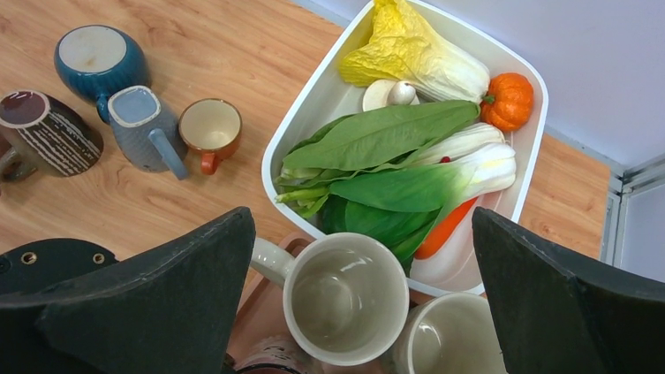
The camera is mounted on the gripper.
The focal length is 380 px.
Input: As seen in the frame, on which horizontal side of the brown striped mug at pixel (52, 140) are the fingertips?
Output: right
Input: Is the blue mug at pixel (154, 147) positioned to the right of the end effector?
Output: no
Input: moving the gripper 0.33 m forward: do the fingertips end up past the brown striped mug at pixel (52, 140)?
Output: yes
